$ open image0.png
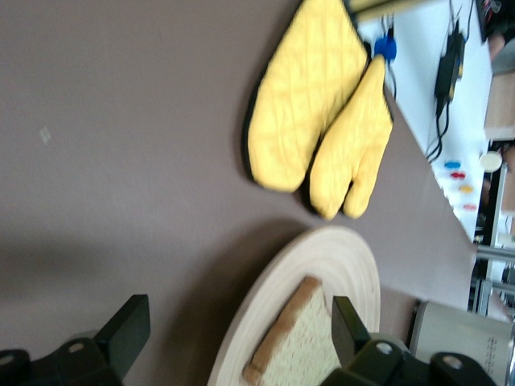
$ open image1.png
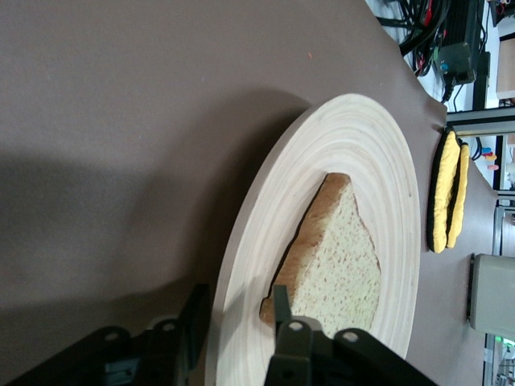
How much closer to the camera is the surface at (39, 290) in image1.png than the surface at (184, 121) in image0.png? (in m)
0.114 m
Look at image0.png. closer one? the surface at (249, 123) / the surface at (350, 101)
the surface at (249, 123)
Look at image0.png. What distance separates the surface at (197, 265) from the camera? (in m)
approximately 0.251 m
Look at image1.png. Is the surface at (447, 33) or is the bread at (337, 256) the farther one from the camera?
the surface at (447, 33)
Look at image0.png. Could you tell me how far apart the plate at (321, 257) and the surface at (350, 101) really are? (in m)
approximately 0.178 m
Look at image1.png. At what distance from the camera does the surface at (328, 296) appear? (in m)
approximately 0.219 m
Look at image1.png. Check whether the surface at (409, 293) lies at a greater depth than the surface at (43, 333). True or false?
true
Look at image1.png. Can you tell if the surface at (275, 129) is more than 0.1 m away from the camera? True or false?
true
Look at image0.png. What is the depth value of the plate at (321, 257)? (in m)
approximately 0.330 m
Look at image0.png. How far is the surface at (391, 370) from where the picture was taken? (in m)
approximately 0.094 m
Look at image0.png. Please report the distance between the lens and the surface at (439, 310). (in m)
approximately 0.656 m
